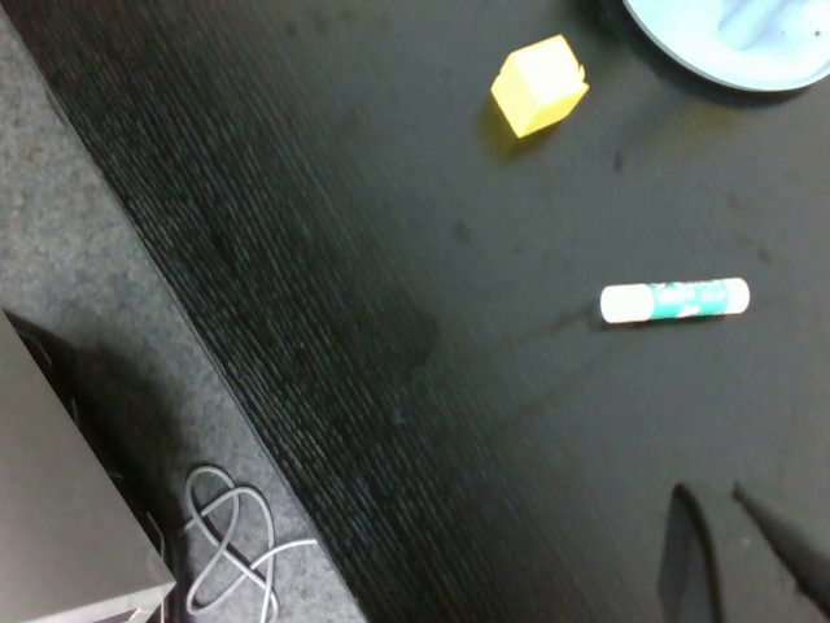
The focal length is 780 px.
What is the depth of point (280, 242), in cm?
40.6
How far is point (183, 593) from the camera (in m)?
0.968
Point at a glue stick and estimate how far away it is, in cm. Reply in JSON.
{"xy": [675, 300], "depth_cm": 44.8}
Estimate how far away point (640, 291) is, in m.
0.445
